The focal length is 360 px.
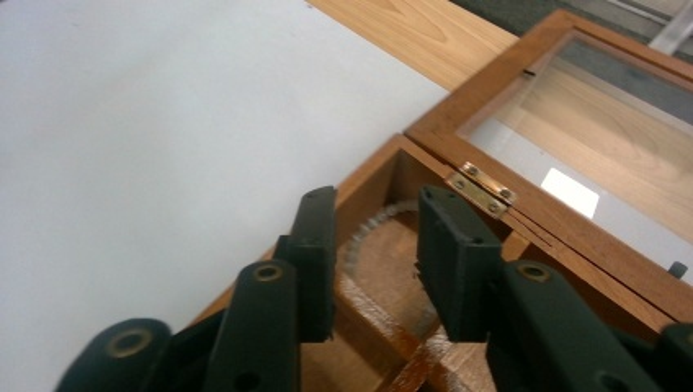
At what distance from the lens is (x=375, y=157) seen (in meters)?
0.151

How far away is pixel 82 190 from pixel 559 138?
0.980ft

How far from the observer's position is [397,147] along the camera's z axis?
0.153 metres

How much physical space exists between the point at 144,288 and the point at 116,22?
21.9 centimetres

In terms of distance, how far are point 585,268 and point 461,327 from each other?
7.7 cm

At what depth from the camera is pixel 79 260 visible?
0.628ft

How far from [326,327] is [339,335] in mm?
97

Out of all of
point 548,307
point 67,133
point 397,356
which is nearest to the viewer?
point 548,307

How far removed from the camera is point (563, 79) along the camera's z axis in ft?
0.824

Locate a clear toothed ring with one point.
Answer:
[365,231]

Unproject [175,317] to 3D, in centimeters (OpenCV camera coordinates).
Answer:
(-8.5, 6.1, 17.7)

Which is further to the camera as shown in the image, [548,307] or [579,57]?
[579,57]

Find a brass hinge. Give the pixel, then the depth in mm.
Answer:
(481,188), 144 mm

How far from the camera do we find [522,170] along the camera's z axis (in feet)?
0.662

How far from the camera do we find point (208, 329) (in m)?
0.067

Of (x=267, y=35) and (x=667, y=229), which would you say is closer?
(x=667, y=229)

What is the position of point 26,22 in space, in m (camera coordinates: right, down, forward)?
(-0.250, -0.136, 0.278)

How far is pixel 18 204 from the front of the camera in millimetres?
207

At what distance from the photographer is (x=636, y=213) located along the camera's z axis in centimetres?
20.1
